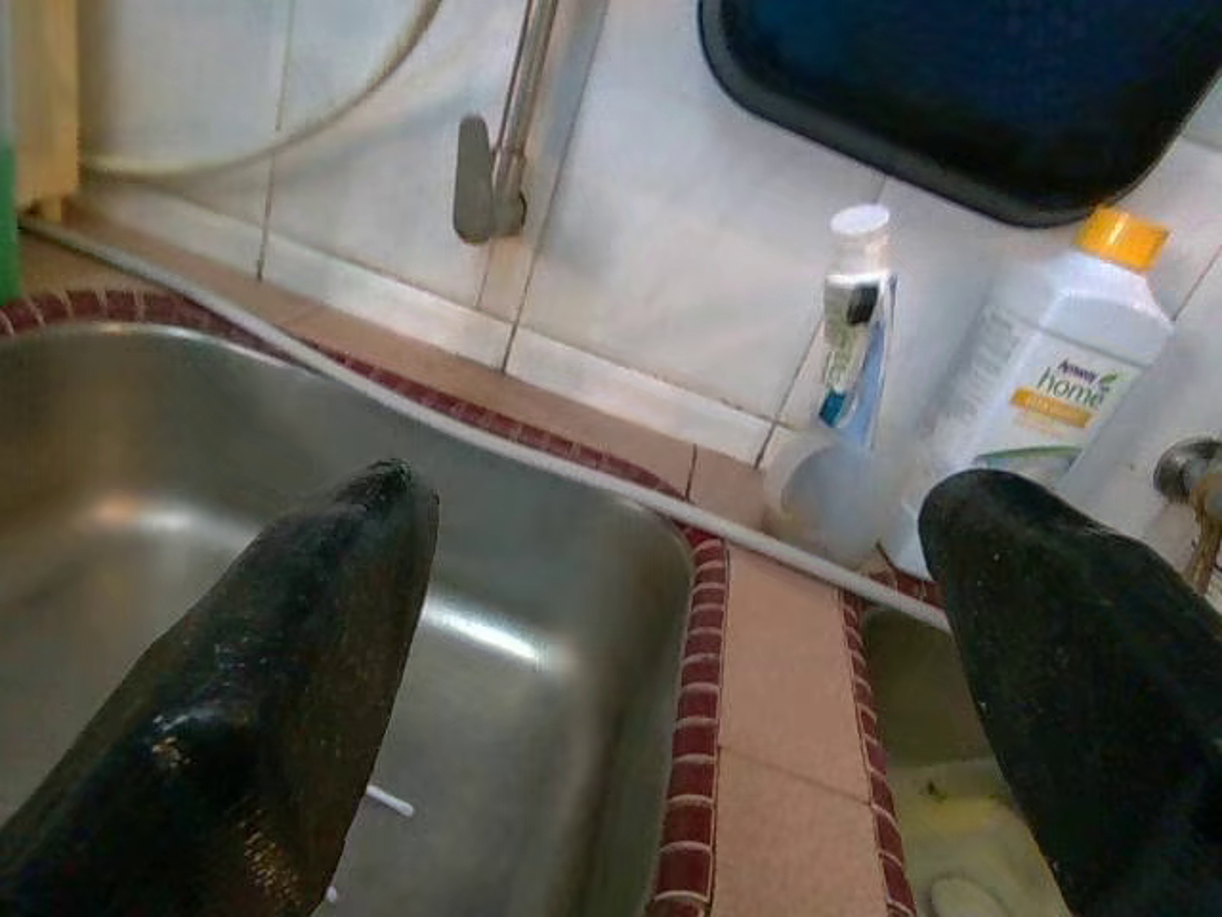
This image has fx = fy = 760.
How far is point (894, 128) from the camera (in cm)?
42.2
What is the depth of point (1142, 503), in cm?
51.0
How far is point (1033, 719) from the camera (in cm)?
7.7
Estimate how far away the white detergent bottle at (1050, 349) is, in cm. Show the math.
True span ≈ 22.9 cm
Edge pixels: (888, 555), (1151, 223)
Span in pixels = √((1151 − 888)² + (555 − 223)²) = 424 px
Distance from the camera = focal length × true span ÷ span in pixels = 760 × 22.9 ÷ 424 = 41.0 cm
